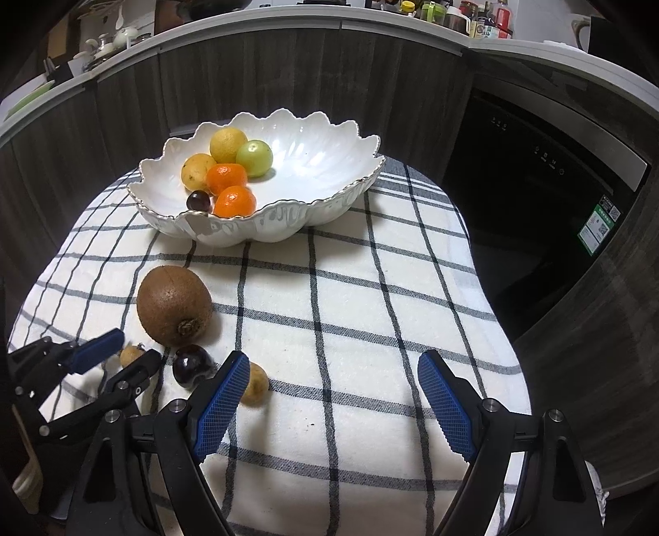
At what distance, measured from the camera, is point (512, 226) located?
16.77 inches

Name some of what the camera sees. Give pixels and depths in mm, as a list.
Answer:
- bowl (321, 156): 317 mm
- black appliance door (535, 198): 343 mm
- checked cloth (350, 288): 209 mm

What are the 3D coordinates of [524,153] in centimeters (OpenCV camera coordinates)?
(38.3, -26.1, 35.0)

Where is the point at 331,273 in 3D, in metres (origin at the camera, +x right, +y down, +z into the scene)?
(-0.002, -0.008, 0.218)

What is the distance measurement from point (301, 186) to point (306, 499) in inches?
12.16

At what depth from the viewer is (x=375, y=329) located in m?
0.186

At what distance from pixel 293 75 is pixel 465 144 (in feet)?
1.793

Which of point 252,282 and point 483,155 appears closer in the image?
point 252,282

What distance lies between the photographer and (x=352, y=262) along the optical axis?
0.229 metres

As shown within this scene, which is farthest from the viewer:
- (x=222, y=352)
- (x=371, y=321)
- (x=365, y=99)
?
(x=365, y=99)

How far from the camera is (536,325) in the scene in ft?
1.125

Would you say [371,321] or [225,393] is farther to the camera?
[371,321]

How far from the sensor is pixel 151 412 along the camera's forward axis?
0.124 meters

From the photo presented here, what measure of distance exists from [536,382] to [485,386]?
11.48 inches

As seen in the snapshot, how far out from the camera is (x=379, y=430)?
0.139 meters

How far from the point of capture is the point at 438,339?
18.4 cm

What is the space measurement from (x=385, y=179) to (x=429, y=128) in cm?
52.9

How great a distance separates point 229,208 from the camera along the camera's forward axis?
20.0 cm
